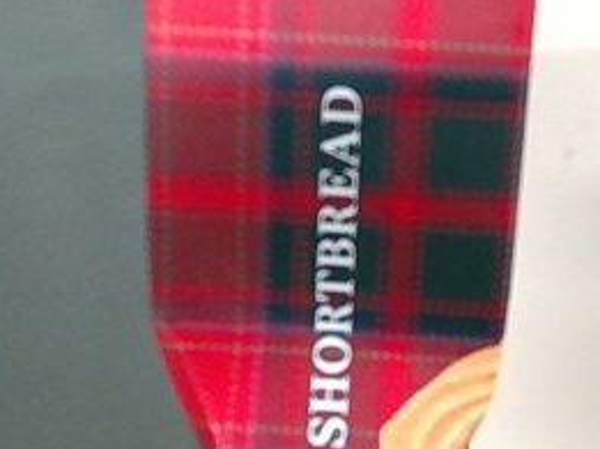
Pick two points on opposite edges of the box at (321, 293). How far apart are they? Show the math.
Real span ≈ 3.7 cm
Edges: (150, 293), (506, 293)
Apparent span = 506 - 150 = 356 px
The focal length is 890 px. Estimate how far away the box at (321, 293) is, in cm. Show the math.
Distance from the camera = focal length × real span / apparent span = 890 × 3.7 / 356 = 9.2 cm
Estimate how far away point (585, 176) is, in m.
0.36
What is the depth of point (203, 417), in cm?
9.5
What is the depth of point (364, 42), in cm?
8.8
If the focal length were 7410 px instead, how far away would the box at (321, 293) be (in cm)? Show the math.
Distance from the camera = focal length × real span / apparent span = 7410 × 3.7 / 356 = 77.0 cm
